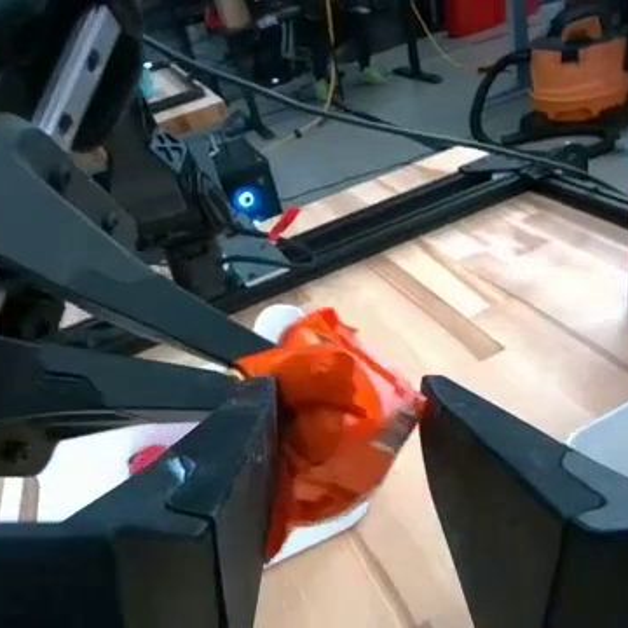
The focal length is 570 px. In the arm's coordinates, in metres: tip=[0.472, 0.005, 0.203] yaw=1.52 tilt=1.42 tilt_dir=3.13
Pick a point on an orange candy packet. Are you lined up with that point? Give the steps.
Orange candy packet: pixel (351, 403)
Where the gripper would land if lowered straight down: (364, 406)
Gap right in the image ≈ -0.001 m
Gap up in the image ≈ -0.007 m
Image right, in the arm's axes = (cos(yaw), sin(yaw)) = (cos(1.52), sin(1.52)) = (0.051, 0.999)
Image up, in the arm's axes = (-sin(yaw), cos(yaw)) = (-0.999, 0.051)
Move = gap right · image right + gap up · image up = -0.001 · (0.051, 0.999) + (-0.007) · (-0.999, 0.051) = (0.007, -0.001) m
Goal = tip + move = (0.472, 0.005) + (0.007, -0.001) = (0.479, 0.004) m
Length of the move = √(0.007² + (-0.001)²) = 0.007 m
Lined up (within 0.02 m)? 0.007 < 0.02, so yes
